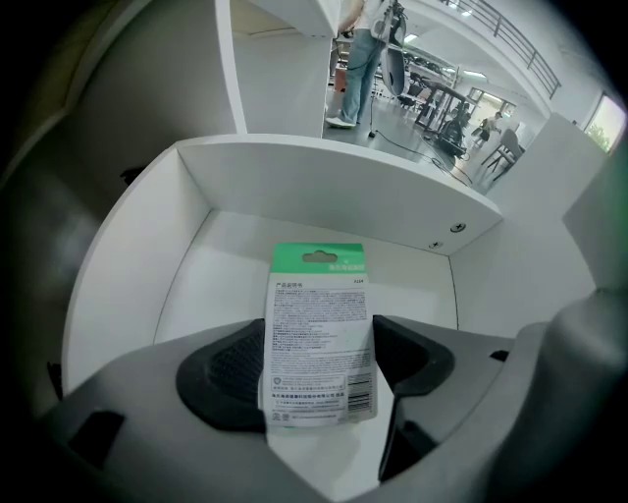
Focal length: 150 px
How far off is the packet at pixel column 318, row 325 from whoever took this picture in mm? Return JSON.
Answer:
{"result_mm": 84}
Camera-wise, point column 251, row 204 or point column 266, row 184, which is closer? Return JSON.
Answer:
{"result": "point column 266, row 184"}
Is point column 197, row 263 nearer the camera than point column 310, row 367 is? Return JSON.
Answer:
{"result": false}
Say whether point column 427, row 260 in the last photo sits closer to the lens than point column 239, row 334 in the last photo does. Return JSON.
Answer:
{"result": false}
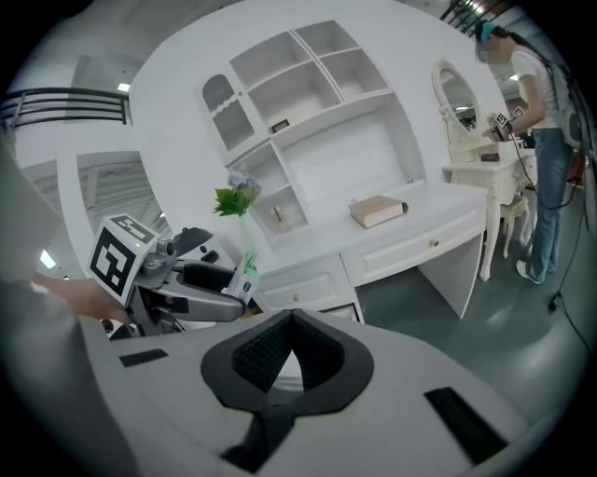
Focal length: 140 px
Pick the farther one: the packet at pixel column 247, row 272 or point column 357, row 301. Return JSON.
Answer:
{"result": "point column 357, row 301"}
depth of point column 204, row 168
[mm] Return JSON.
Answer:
{"result_mm": 926}
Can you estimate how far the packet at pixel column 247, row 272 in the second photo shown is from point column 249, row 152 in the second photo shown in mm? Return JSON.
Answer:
{"result_mm": 712}
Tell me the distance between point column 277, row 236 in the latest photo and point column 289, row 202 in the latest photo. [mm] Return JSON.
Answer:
{"result_mm": 246}
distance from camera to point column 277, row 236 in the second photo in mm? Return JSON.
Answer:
{"result_mm": 852}
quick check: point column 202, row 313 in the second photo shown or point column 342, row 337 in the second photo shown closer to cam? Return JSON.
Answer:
{"result": "point column 342, row 337 in the second photo shown"}
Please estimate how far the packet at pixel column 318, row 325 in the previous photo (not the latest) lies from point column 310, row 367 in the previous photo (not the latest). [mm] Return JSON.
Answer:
{"result_mm": 26}
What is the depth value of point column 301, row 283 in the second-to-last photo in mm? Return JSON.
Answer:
{"result_mm": 95}
